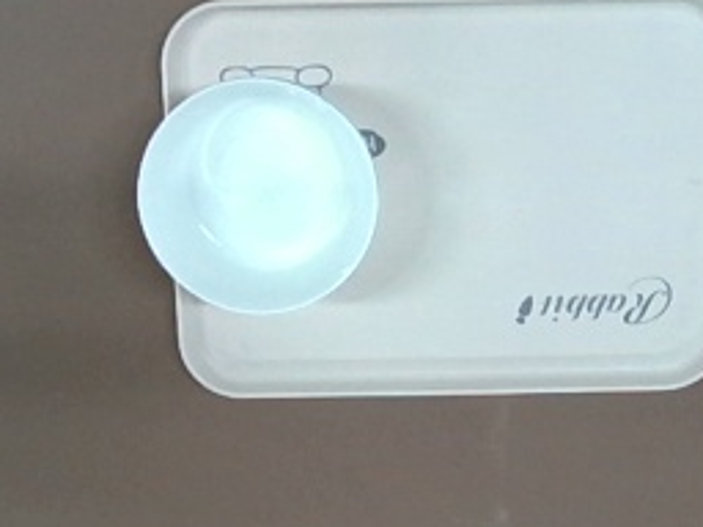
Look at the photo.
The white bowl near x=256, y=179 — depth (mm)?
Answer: 566 mm
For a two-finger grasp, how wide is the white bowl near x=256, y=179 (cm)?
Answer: 12.0 cm
